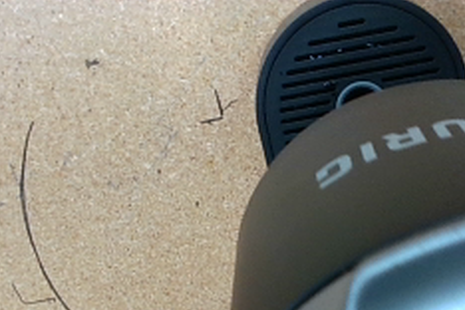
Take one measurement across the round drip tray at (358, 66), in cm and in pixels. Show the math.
Real span ~ 10.3 cm
Edges: (256, 97), (435, 20)
Span in pixels = sqrt((435 - 256)**2 + (97 - 20)**2) = 195 px
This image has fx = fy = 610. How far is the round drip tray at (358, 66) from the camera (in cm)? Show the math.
Distance = focal length * real span / span in pixels = 610 * 10.3 / 195 = 32.2 cm
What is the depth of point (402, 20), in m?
0.319
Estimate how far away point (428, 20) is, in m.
0.320
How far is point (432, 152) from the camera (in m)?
0.124
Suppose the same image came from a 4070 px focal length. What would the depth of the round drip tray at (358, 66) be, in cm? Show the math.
Distance = focal length * real span / span in pixels = 4070 * 10.3 / 195 = 215.0 cm
